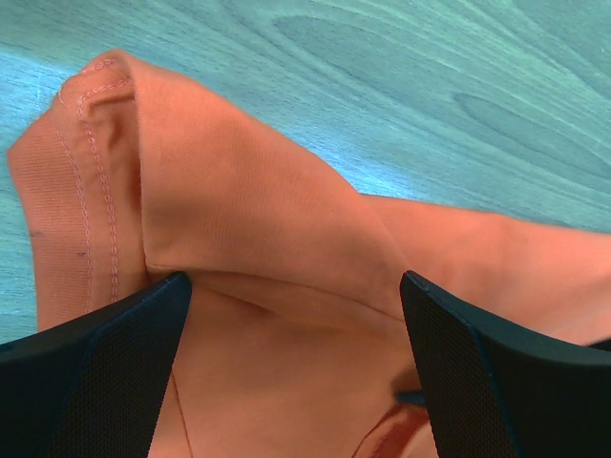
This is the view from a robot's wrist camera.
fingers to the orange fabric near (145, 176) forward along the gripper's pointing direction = 0.7 inches.
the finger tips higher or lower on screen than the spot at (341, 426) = Higher.
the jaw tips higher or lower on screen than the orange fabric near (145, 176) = Lower.
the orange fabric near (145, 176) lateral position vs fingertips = 2.0 inches left.
